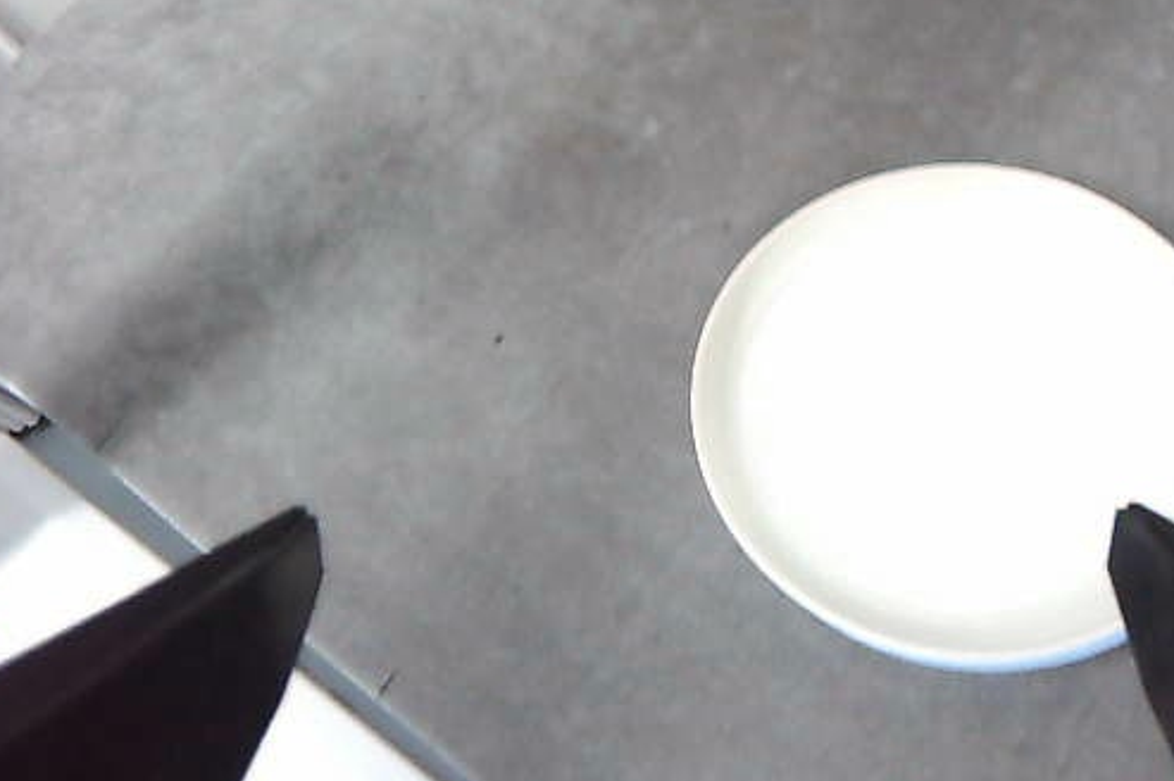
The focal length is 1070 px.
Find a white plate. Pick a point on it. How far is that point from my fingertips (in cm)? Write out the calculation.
Where the fingertips would meet: at (723, 540), depth ≈ 12.3 cm
White plate: at (963, 358), depth ≈ 43.5 cm
Forward = object depth - fingertip depth = 43.5 - 12.3 = 31.2 cm
Right of the fingertips ≈ 10.0 cm
Down from the fingertips ≈ 0.1 cm
Distance = sqrt(forward^2 + right^2 + down^2) = sqrt(31.2^2 + 10.0^2 + 0.1^2) = 32.8 cm
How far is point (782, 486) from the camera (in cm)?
42.2
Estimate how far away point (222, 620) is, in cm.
10.2
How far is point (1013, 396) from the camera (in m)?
0.423
